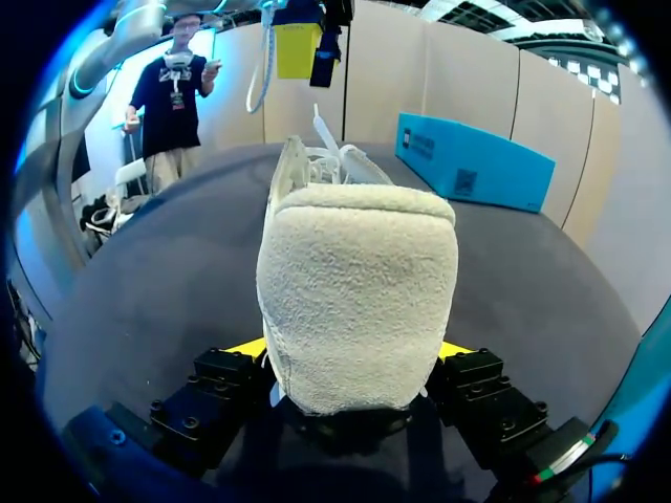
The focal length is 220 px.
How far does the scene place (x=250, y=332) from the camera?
14.2cm

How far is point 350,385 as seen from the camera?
66 mm

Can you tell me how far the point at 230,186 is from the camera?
0.38 metres

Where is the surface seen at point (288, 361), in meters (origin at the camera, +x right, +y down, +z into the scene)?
(-0.020, 0.034, 0.066)

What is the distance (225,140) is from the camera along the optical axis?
1.57 meters

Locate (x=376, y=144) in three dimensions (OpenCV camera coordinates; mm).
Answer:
(105, -450, 787)

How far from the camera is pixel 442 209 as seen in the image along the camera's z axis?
5.9 cm

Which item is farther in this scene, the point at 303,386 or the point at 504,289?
the point at 504,289

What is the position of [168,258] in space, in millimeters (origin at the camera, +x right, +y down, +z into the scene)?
(-220, 1, 200)

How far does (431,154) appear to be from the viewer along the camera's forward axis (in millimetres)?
389

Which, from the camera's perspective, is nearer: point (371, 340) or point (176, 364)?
point (371, 340)

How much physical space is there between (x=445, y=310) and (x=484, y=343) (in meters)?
0.12

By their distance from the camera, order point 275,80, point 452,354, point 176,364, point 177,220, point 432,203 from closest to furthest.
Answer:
point 432,203, point 452,354, point 176,364, point 177,220, point 275,80

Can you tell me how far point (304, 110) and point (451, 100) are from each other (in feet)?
3.86

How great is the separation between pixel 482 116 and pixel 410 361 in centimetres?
202.8

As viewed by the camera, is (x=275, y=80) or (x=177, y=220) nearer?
(x=177, y=220)

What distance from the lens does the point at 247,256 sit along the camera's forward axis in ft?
0.69

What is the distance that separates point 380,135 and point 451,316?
167.0 centimetres

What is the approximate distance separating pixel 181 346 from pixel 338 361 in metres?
0.14

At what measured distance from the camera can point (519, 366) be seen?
4.74 inches

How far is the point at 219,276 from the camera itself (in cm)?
18.5

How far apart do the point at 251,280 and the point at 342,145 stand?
0.70m

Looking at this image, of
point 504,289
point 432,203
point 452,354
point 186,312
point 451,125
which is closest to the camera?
point 432,203
